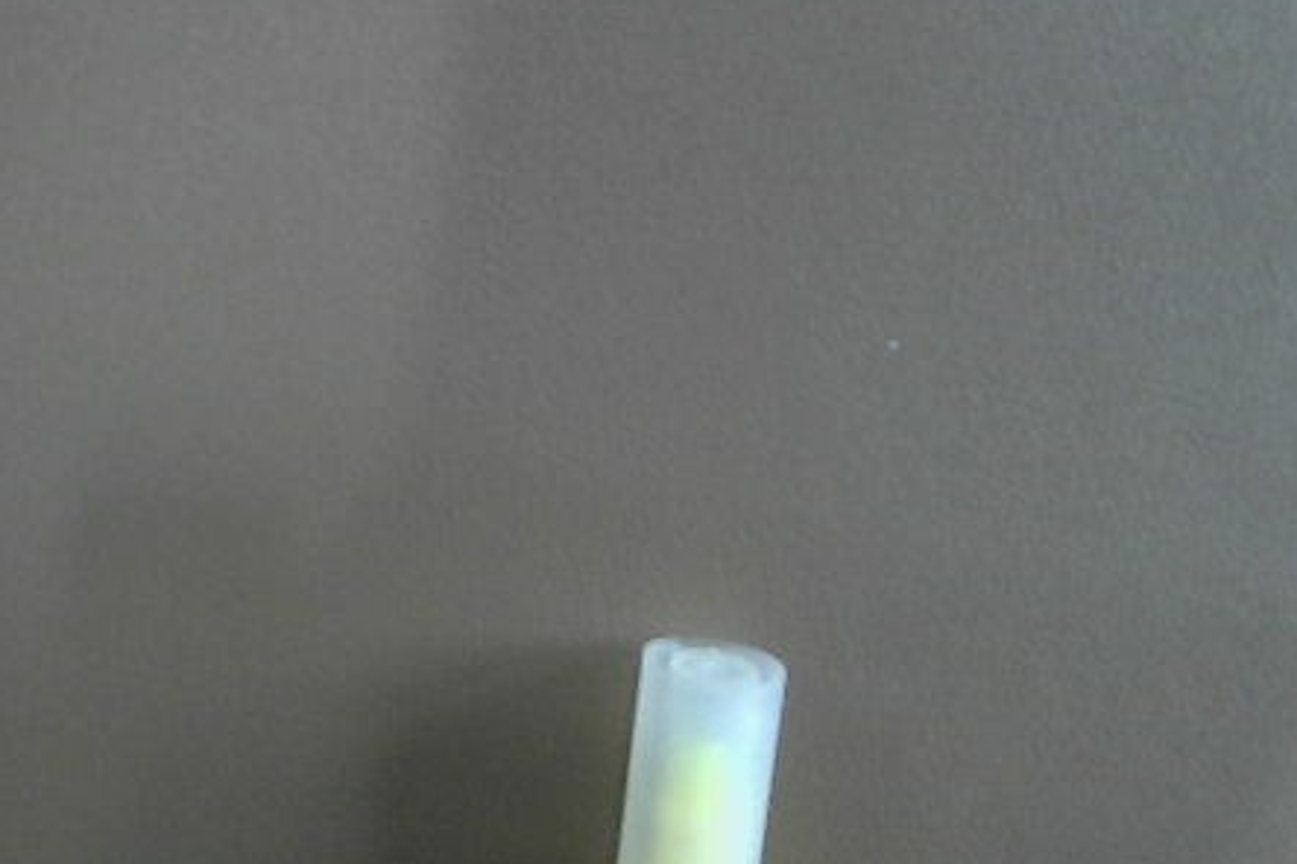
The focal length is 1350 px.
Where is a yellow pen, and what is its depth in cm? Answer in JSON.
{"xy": [707, 710], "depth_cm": 15.2}
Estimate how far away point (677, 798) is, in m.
0.154
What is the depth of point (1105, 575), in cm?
15.8
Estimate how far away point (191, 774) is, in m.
0.157
